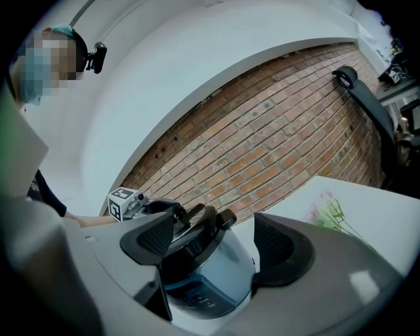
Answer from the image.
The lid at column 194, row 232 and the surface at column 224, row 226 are 6.8 centimetres apart.
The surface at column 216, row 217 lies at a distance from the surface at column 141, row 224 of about 19.0 centimetres.
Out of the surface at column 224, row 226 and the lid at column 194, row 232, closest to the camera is the lid at column 194, row 232.
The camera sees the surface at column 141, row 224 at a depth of 5.0 centimetres.
